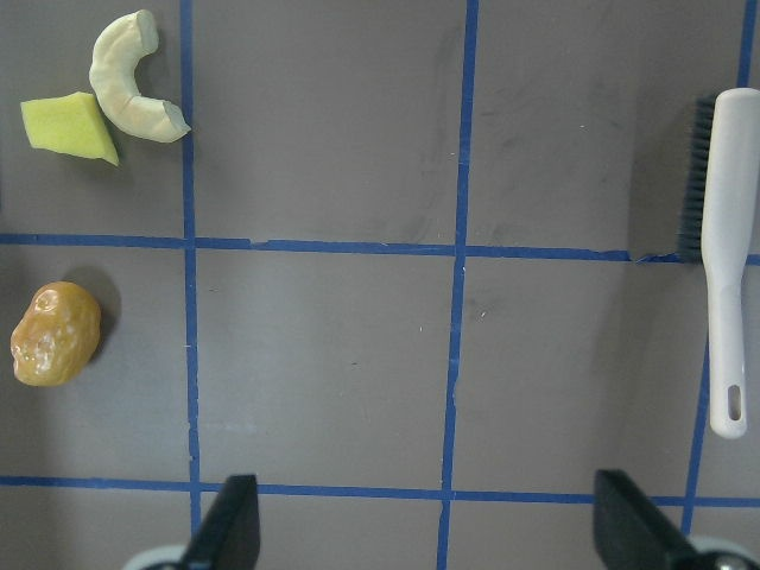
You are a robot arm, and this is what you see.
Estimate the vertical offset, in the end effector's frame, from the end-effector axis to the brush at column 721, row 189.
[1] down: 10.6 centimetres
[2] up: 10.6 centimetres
2
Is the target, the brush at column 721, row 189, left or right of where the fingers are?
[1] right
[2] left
1
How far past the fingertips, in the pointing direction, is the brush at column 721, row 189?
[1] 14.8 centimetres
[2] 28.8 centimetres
2
